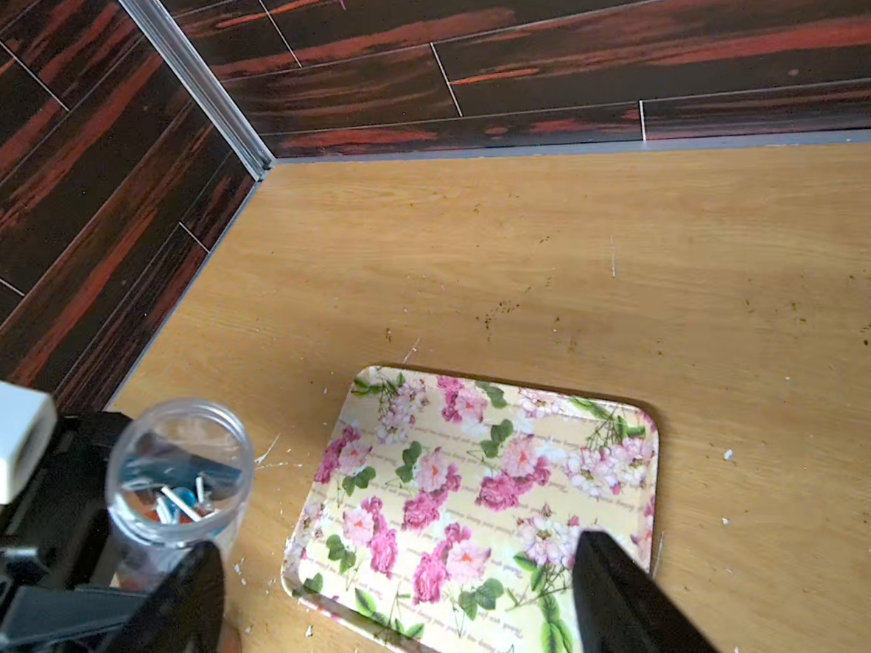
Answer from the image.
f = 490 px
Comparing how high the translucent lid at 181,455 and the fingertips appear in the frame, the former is higher.
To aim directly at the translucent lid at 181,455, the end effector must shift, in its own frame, down.
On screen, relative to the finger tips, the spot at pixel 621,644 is lower.
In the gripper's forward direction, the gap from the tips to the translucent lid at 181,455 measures 82 millimeters.
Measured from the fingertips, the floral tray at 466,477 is 361 millimeters away.
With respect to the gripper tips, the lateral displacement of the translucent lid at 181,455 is 83 millimeters to the left.
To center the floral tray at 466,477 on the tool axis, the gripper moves 64 millimeters to the right and 248 millimeters down.
